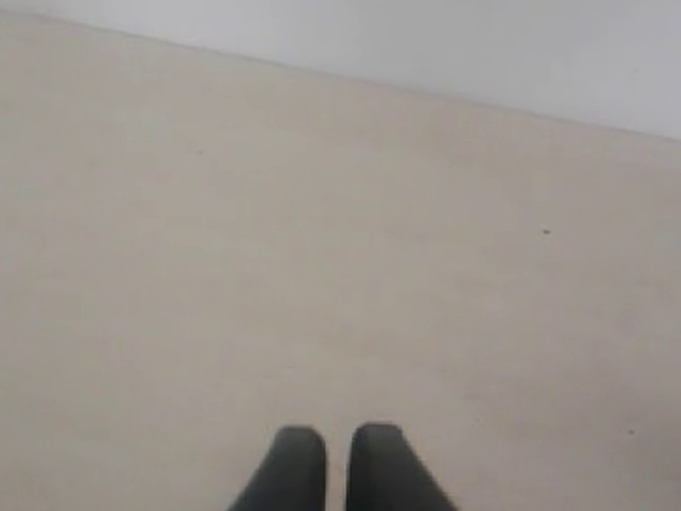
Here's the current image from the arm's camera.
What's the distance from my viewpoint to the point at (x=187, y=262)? Roughly 47.4 centimeters from the viewpoint.
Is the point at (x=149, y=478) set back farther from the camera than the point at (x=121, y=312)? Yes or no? no
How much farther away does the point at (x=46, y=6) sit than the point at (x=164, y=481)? The gap is 37.3 centimeters.
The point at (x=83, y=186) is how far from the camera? Roughly 52.8 centimeters from the viewpoint.
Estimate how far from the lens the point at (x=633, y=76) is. Depth: 63.4 centimeters.
